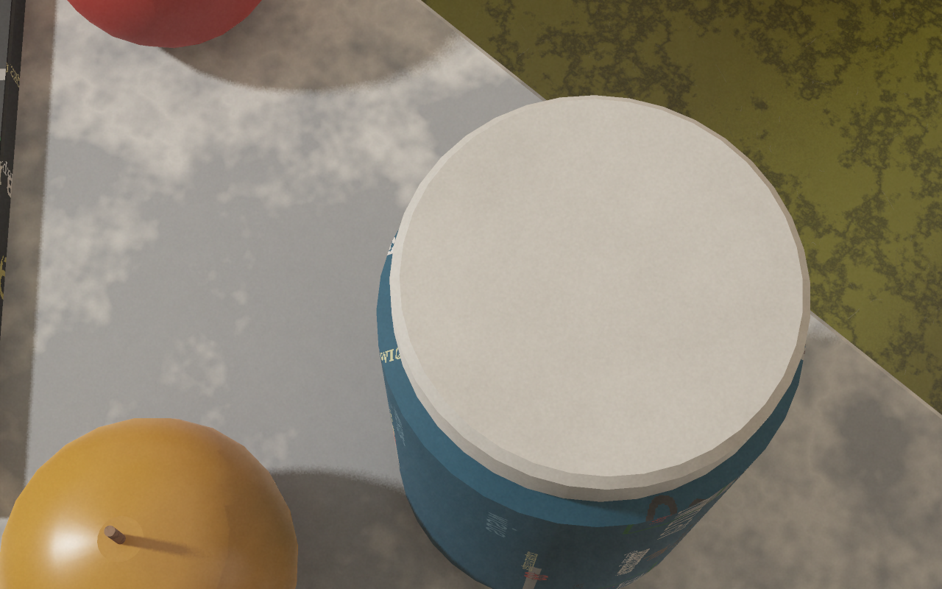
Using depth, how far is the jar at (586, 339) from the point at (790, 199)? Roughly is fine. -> Around 46 inches, point to point.
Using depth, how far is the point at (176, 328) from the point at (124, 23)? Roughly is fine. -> Around 4 inches, point to point.
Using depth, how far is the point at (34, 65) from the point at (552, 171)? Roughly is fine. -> Around 9 inches, point to point.
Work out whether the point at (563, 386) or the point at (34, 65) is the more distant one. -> That would be the point at (34, 65).
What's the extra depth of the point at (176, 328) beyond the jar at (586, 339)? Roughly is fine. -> Around 6 inches, I think.
